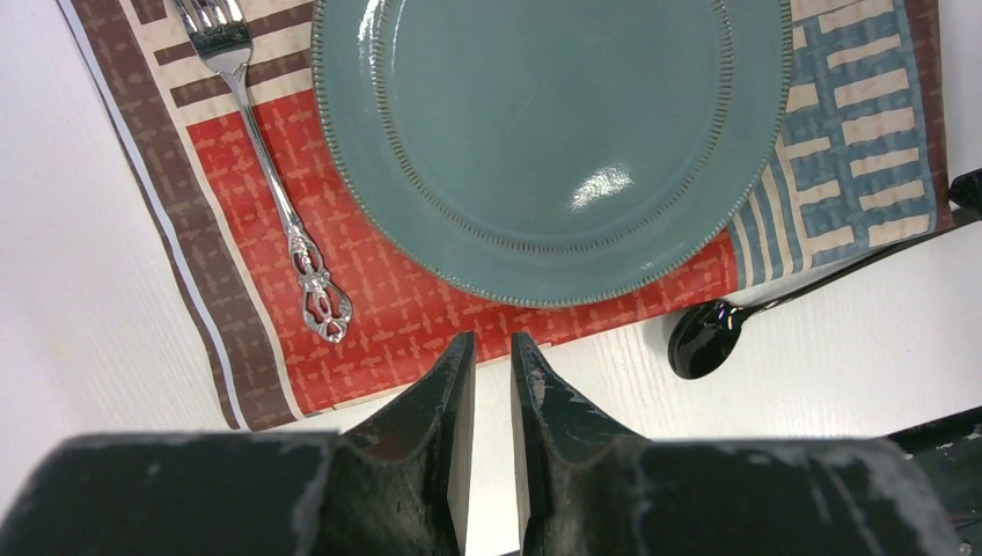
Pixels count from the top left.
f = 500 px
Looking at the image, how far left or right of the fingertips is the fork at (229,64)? 12.3 centimeters left
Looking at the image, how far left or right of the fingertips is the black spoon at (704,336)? 11.3 centimeters right
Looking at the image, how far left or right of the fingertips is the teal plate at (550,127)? 2.8 centimeters right
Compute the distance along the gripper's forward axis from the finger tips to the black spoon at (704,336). 6.6 centimeters
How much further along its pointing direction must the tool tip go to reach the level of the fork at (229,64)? 14.6 centimeters
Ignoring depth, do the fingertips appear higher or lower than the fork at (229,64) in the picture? lower
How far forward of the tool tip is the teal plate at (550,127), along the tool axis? 13.2 centimeters
